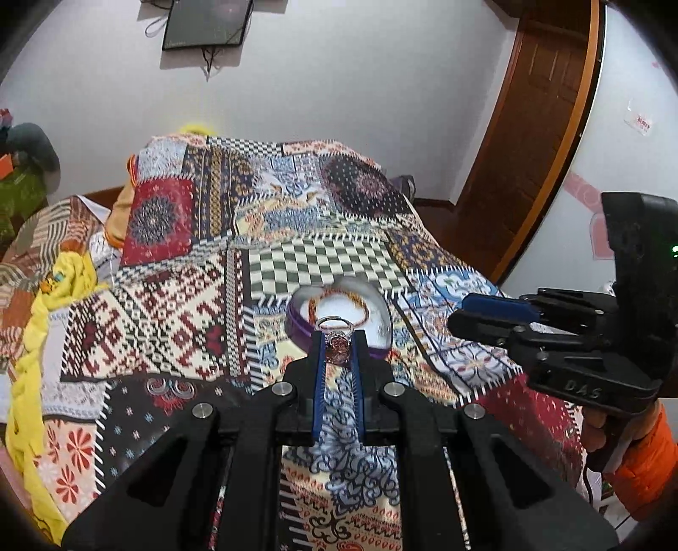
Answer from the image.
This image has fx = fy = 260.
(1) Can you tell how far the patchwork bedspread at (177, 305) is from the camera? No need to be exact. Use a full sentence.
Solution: From where the picture was taken, the patchwork bedspread at (177, 305) is about 0.22 m away.
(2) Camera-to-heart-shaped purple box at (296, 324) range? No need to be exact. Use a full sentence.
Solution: Seen from the camera, the heart-shaped purple box at (296, 324) lies at a depth of 0.22 m.
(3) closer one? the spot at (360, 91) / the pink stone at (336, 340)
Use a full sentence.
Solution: Looking at the spot at (360, 91) and the pink stone at (336, 340), the camera sits closer to the pink stone at (336, 340).
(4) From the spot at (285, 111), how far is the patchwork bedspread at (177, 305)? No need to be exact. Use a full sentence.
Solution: The patchwork bedspread at (177, 305) lies at a distance from the spot at (285, 111) of about 1.34 m.
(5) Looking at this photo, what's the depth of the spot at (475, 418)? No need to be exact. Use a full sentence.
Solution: The range from the camera to the spot at (475, 418) is 0.06 m.
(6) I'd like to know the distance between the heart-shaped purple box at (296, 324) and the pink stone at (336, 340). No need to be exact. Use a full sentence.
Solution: Between the heart-shaped purple box at (296, 324) and the pink stone at (336, 340), the distance is 0.10 m.
